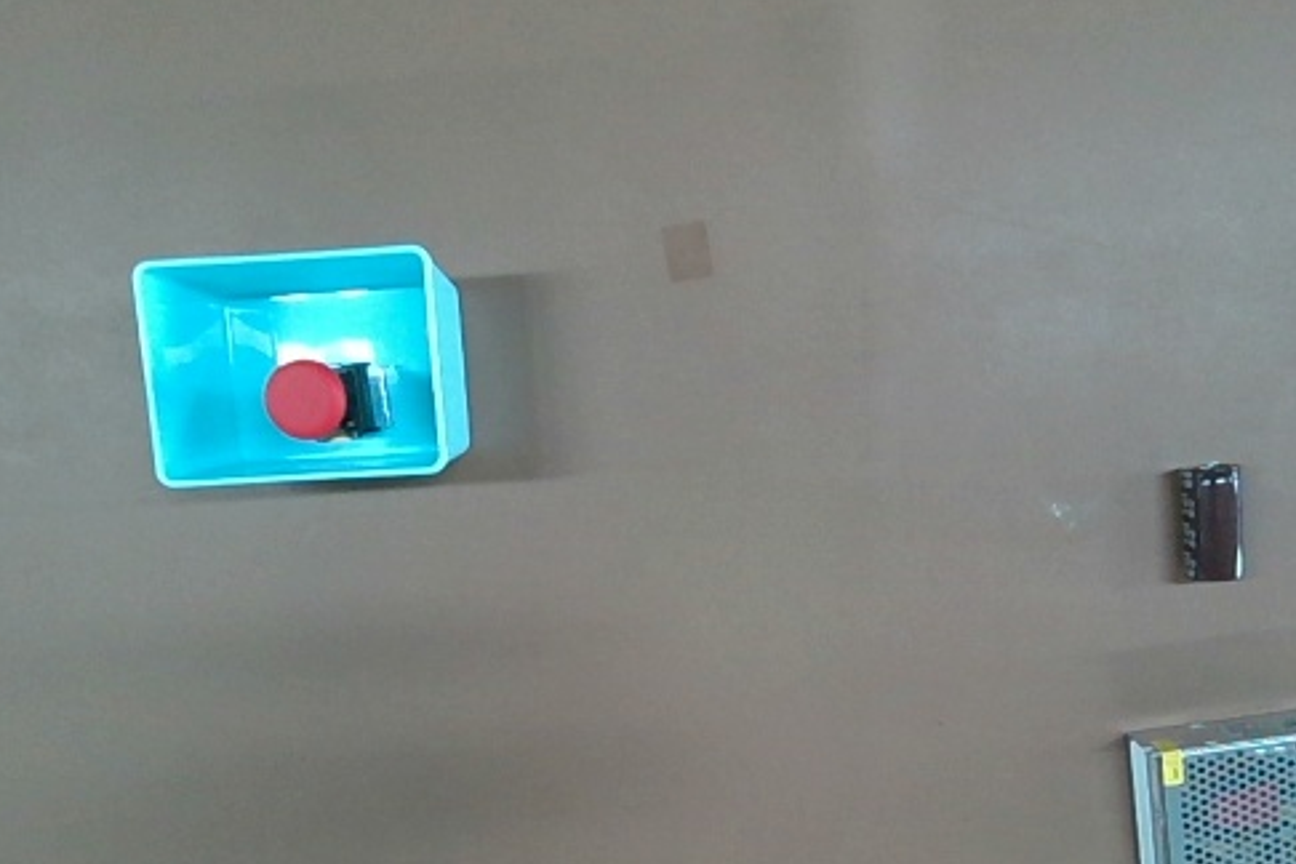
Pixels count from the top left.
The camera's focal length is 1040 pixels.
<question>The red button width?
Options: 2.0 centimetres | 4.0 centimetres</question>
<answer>4.0 centimetres</answer>
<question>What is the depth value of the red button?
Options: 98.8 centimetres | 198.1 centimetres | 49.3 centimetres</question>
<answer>49.3 centimetres</answer>
